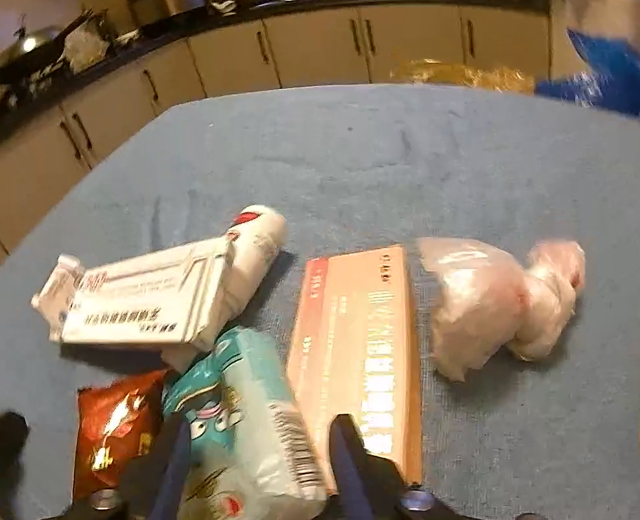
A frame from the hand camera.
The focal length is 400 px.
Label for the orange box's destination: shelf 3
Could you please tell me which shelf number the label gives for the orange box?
The label says the orange box should go on shelf 3.

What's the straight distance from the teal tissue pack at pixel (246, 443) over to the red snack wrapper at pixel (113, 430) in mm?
57 mm

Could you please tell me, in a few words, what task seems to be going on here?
Picking up or sorting tabletop items

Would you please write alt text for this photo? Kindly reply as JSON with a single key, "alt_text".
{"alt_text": "A gripper reaching over a blue cloth-covered table with boxes, packets and a tied plastic bag, with kitchen cabinets behind."}

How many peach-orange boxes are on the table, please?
There is one peach-orange box on the table.

